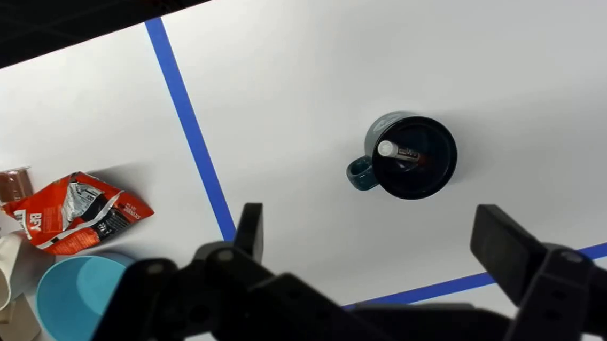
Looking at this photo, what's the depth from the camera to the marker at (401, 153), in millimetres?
478
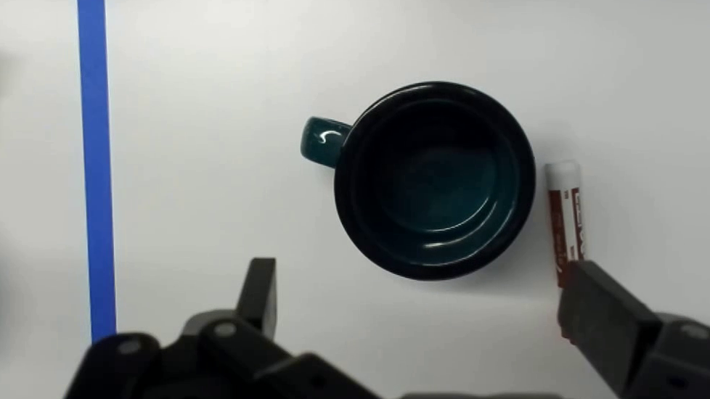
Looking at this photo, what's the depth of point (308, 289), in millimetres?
395
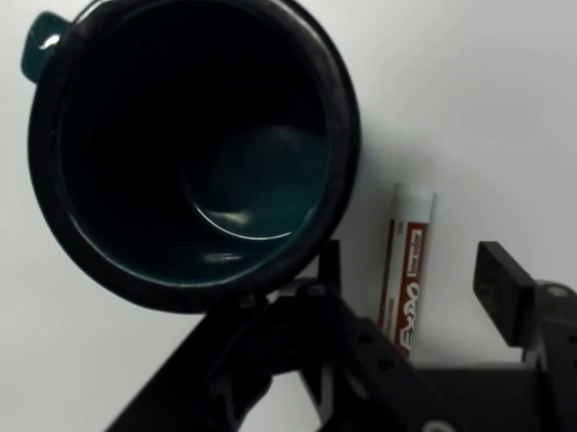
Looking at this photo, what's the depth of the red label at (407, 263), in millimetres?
204
